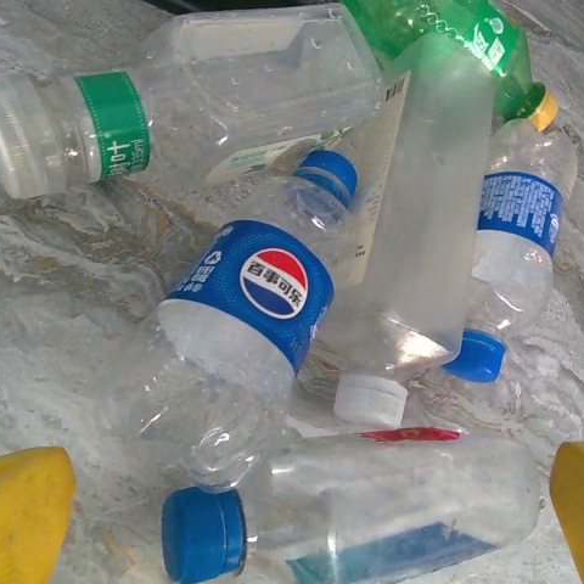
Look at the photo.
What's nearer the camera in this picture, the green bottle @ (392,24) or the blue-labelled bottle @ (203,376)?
the blue-labelled bottle

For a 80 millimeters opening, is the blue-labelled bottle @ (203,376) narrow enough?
yep

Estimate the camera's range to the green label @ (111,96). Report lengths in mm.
164 millimeters

